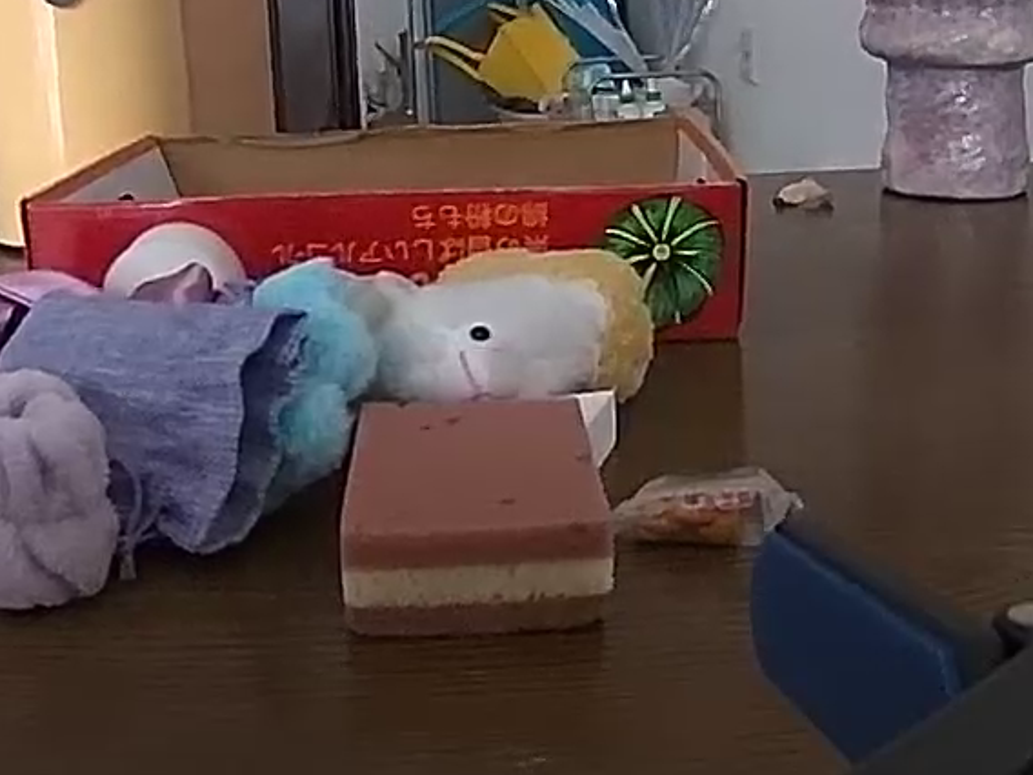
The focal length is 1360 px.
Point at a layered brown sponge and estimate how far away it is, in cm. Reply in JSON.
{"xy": [473, 517], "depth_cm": 34.2}
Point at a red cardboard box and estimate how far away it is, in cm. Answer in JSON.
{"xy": [406, 217], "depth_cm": 59.9}
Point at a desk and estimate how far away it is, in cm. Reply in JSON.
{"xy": [952, 353], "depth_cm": 53.3}
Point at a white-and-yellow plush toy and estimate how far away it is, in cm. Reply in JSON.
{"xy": [497, 335], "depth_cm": 45.3}
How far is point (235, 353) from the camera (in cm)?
40.0
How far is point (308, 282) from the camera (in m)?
0.450
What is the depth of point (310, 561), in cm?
39.4
